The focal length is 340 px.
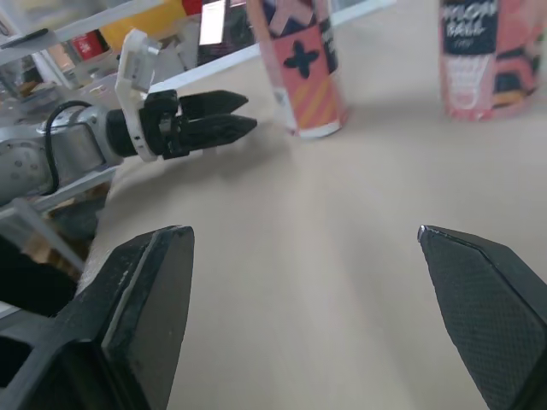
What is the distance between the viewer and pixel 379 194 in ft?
0.756

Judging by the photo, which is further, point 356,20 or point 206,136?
point 356,20

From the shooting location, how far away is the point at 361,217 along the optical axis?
22.0cm

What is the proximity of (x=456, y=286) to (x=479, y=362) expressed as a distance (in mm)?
17

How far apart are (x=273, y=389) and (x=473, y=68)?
0.245 meters

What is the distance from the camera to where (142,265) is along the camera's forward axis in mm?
69

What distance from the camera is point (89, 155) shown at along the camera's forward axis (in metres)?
0.342

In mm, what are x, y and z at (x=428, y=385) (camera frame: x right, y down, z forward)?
(61, 72, 132)

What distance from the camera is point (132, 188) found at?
374 mm

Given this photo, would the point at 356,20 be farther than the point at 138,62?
Yes

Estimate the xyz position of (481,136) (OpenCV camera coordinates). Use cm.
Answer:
(15.1, -5.1, 24.2)

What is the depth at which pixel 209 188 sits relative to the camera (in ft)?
1.039

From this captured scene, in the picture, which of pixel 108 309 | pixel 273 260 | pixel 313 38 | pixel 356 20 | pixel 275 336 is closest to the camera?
pixel 108 309

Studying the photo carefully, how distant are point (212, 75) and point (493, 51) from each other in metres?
0.504

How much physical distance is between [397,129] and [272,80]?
118 mm

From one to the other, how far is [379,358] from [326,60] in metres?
0.231

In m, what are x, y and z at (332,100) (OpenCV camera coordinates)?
(0.052, -0.094, 0.298)

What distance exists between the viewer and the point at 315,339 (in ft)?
0.541

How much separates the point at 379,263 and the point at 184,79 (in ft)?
1.938

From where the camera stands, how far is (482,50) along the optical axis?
225mm

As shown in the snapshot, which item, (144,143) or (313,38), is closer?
(313,38)

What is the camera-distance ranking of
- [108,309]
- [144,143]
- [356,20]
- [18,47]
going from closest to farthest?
1. [108,309]
2. [144,143]
3. [356,20]
4. [18,47]

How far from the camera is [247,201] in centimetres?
27.8
